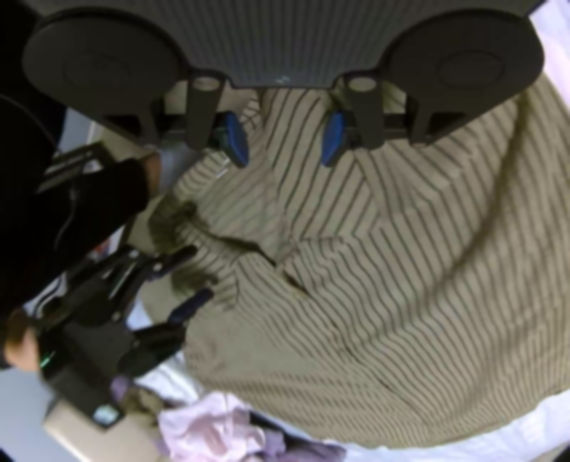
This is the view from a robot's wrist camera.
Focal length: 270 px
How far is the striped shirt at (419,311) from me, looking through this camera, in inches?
8.6 in

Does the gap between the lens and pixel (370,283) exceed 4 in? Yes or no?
yes

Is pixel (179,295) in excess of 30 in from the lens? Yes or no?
no

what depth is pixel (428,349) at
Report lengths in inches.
9.4 in

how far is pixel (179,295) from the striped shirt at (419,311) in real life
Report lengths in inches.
11.4 in

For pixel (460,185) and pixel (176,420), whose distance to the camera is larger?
pixel (176,420)

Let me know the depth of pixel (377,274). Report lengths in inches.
8.5 in

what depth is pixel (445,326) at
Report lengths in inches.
8.7 in

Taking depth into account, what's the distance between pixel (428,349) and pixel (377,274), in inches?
5.0 in

